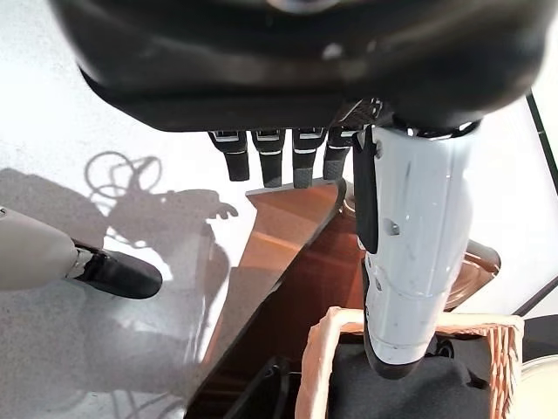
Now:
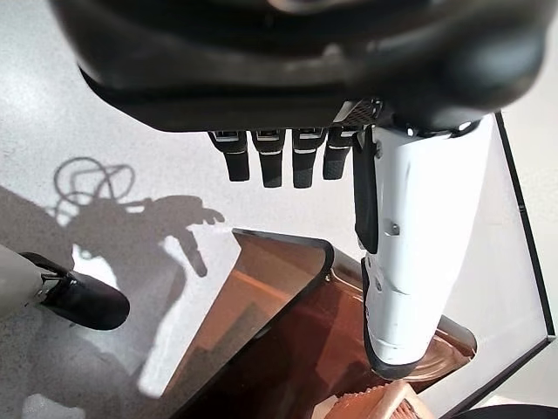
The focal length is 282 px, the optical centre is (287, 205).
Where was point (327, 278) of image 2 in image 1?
[340, 210]
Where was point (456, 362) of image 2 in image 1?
[481, 281]
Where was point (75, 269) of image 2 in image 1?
[106, 247]
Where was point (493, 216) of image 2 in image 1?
[510, 146]
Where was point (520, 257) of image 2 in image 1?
[541, 183]
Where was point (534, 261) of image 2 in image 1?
out of view
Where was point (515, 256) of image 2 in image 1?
[537, 183]
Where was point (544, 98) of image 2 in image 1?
out of view
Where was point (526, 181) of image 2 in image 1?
[544, 103]
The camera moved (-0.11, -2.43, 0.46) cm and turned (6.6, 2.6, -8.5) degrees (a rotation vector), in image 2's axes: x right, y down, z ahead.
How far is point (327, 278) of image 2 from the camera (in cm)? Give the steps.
Same point in image 1: (340, 210)
Lens distortion: small
With the camera's turn undone = (340, 210) rotated by (-6.6, -2.6, 8.5) degrees = (324, 249)
Disparity in y = 249 - 278 = -29 px
Pixels from centre = 249 - 205 = 44 px
Depth = (focal length · move down - pixels from centre · move ahead) / disparity = (282 · (-2.43) - 44 · 0.46) / (-29) = (-685.26 - 20.24) / (-29) = -705.5 / (-29) = 24.3 cm
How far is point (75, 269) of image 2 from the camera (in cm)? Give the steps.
Same point in image 1: (106, 247)
Lens distortion: small
With the camera's turn undone = (106, 247) rotated by (-6.6, -2.6, 8.5) degrees = (77, 253)
Disparity in y = 253 - 269 = -16 px
Pixels from centre = 253 - 205 = 48 px
Depth = (focal length · move down - pixels from centre · move ahead) / disparity = (282 · (-2.43) - 48 · 0.46) / (-16) = (-685.26 - 22.08) / (-16) = -707.34 / (-16) = 44.2 cm
